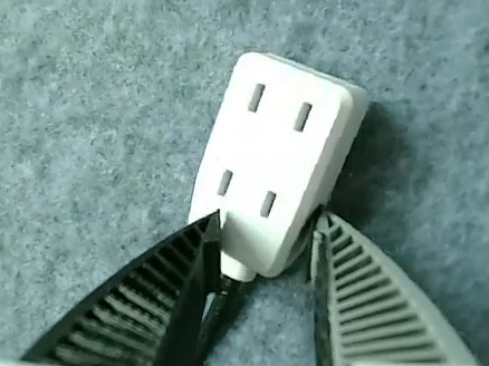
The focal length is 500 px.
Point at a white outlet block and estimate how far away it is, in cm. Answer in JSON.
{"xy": [281, 150], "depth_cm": 11.8}
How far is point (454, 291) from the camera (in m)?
0.12
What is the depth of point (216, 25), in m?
0.14
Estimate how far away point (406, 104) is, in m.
0.13
